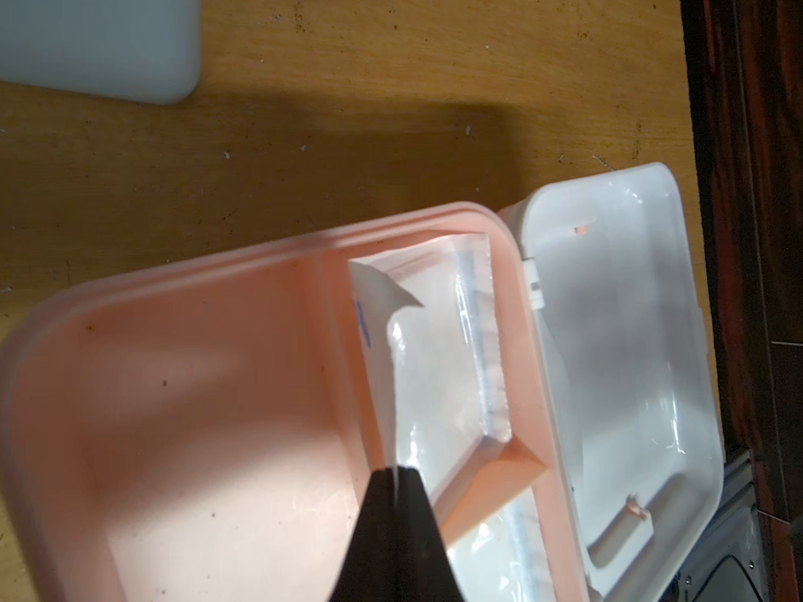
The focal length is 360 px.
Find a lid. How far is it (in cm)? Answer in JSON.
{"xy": [596, 229], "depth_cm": 21.2}
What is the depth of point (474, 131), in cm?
30.0
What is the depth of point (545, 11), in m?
0.342
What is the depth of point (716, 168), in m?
0.479
